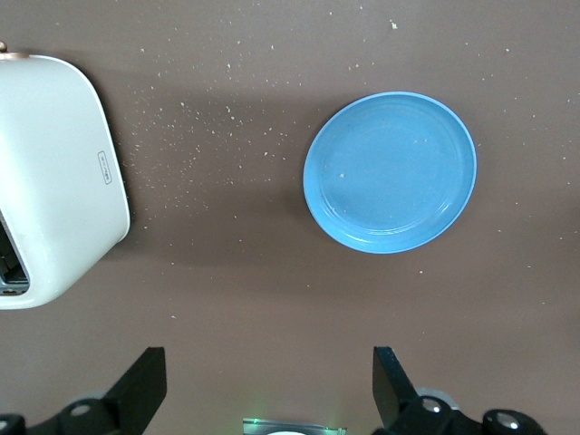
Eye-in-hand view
viewer distance to the blue plate = 42.2 cm
d(the blue plate at pixel (390, 172), the toaster at pixel (55, 182)) = 35.1 cm
the blue plate measured width = 19.7 cm
